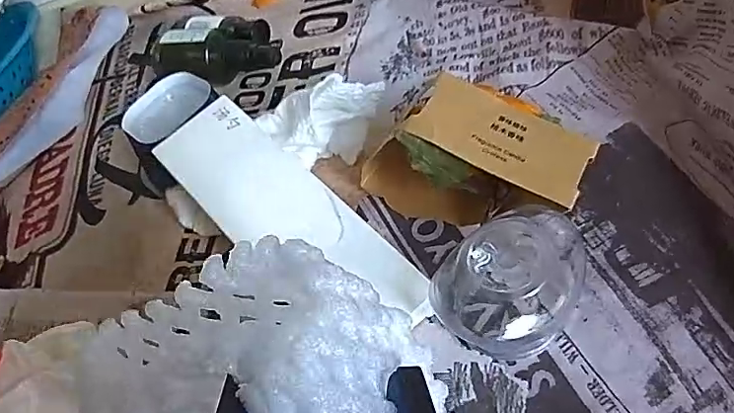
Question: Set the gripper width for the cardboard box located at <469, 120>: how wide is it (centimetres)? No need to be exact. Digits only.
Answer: 7

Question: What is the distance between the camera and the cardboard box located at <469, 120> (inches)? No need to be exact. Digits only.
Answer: 9

